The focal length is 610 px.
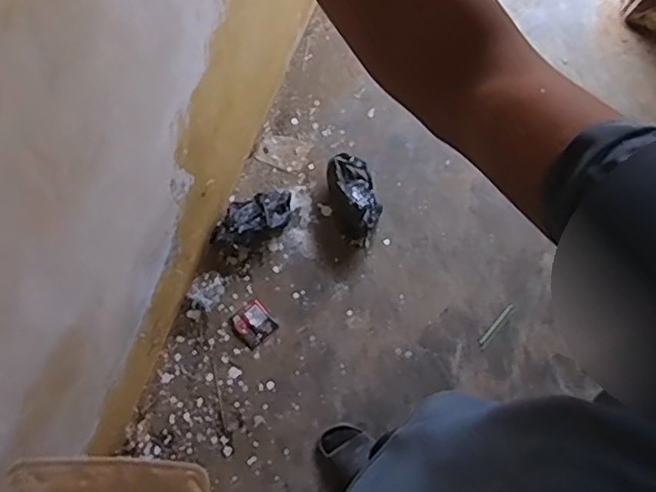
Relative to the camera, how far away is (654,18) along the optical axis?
162.7 cm

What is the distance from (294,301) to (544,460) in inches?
45.85

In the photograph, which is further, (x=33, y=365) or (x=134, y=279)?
(x=134, y=279)

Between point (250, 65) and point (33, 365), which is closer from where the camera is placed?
point (33, 365)

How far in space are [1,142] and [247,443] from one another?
0.96m

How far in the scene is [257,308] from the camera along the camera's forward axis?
1449mm

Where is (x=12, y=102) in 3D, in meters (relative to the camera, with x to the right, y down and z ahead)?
(-0.306, -0.139, 0.583)

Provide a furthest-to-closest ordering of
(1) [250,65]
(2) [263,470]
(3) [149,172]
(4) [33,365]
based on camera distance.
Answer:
(2) [263,470] → (1) [250,65] → (3) [149,172] → (4) [33,365]

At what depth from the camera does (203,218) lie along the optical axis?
4.506ft

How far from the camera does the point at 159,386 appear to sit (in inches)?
54.84

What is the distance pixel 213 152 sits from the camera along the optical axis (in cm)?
127.3

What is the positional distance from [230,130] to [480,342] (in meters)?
0.76

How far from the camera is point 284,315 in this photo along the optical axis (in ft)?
4.77

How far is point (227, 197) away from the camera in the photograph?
1.48 metres

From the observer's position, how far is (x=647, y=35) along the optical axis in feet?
5.44

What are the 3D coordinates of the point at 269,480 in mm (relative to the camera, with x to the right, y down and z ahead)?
(-129, 518, 1347)

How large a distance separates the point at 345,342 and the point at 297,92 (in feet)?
2.15

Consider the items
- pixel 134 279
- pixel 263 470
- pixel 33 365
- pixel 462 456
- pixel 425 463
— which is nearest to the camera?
pixel 462 456

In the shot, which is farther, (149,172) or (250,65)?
(250,65)

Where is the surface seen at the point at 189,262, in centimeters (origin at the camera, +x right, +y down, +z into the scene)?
(-31.7, 3.8, 138.4)

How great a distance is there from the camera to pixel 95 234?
2.821 ft

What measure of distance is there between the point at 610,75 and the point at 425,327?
820 mm

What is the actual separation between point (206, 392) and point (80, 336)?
51.2cm
